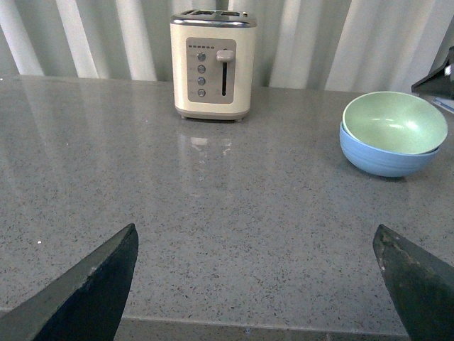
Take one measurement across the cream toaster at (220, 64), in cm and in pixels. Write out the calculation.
True size ≈ 14.1 cm
Edges: (173, 62), (253, 66)
Size in the image = √((253 − 173)² + (66 − 62)²) = 80 px
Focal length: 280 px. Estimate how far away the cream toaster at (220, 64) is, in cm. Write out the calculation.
Depth = focal length × true size ÷ size in the image = 280 × 14.1 ÷ 80 = 49.4 cm
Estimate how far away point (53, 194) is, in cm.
34.9
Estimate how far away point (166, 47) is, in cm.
76.0
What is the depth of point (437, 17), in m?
0.67
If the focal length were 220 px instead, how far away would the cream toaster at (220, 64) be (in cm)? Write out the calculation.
Depth = focal length × true size ÷ size in the image = 220 × 14.1 ÷ 80 = 38.8 cm
